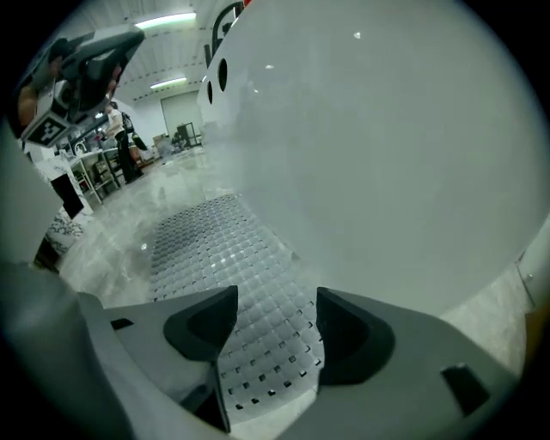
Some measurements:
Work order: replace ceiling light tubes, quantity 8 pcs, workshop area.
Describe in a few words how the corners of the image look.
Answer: Dark, with heavy fisheye vignetting
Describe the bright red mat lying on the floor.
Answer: The mat is grey, not red.
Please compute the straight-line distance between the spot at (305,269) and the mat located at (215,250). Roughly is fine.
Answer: My estimate is 239 millimeters.
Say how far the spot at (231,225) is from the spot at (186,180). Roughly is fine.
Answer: About 832 millimeters apart.
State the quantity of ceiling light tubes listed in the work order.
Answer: The work order lists 8 pcs of ceiling light tubes.
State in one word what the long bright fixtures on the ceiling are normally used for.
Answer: Lighting
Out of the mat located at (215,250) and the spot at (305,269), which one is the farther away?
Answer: The mat located at (215,250) is farther.
